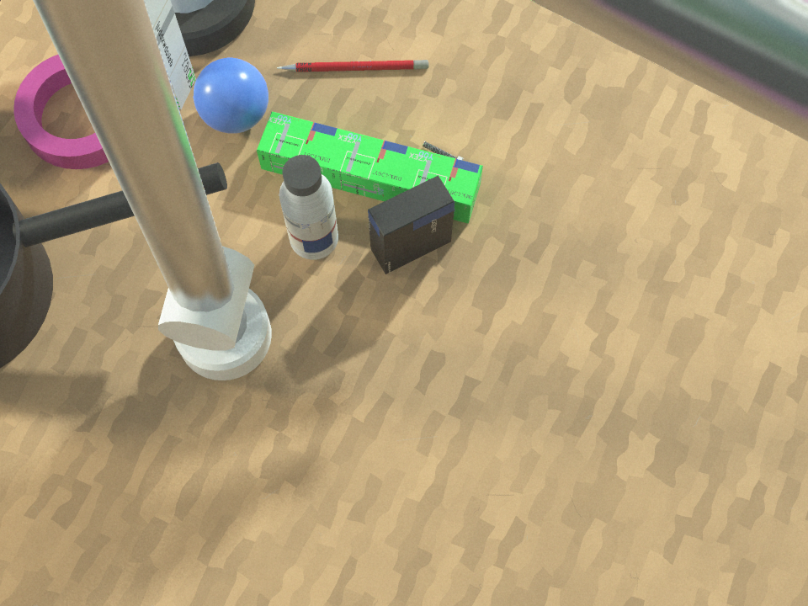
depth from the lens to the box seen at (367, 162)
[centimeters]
94.8 cm
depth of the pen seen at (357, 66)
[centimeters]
101.6 cm
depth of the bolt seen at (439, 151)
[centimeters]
98.5 cm
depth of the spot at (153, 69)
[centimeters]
52.9 cm
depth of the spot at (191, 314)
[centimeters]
80.4 cm
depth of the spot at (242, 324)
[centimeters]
87.9 cm
